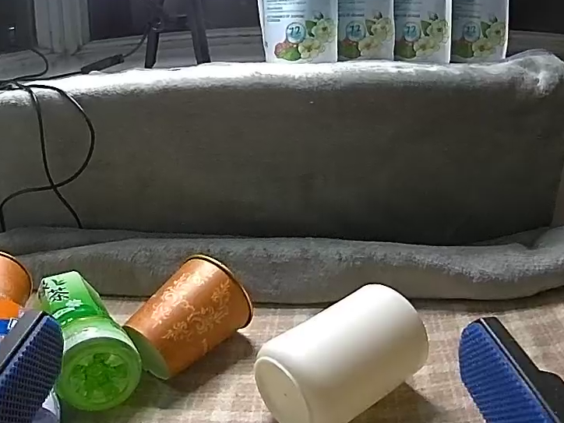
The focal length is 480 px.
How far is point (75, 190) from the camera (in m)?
0.47
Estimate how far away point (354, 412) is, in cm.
26.2
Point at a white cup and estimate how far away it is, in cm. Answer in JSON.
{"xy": [322, 372], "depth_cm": 25.3}
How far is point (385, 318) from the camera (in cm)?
28.6
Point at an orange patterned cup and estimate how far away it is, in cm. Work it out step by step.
Pixel: (200, 306)
Endpoints: (163, 285), (210, 349)
Apparent span = √((210 − 163)² + (349 − 285)²) = 79 px
True span ≈ 5.9 cm
Depth = focal length × true span ÷ apparent span = 480 × 5.9 ÷ 79 = 35.8 cm
